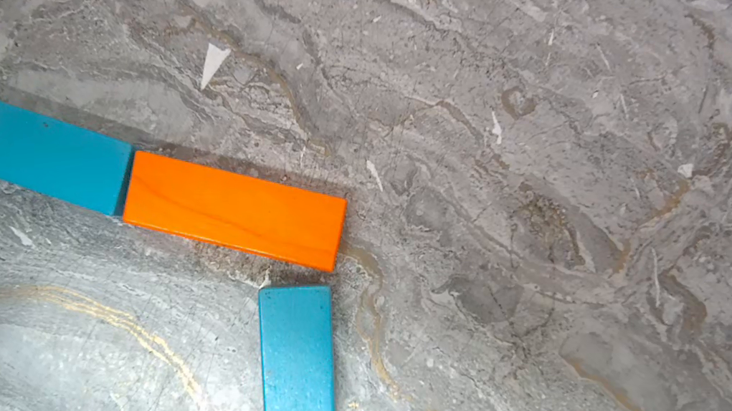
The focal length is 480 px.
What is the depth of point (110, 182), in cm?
20.2
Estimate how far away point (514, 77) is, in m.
0.208
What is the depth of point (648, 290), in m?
0.206
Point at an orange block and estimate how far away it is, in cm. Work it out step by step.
Position in the image: (192, 200)
Endpoints: (128, 186), (341, 236)
Span in pixels = sqrt((341 - 128)^2 + (236 - 186)^2) = 219 px
True span ≈ 9.1 cm
Distance = focal length * true span / span in pixels = 480 * 9.1 / 219 = 19.9 cm
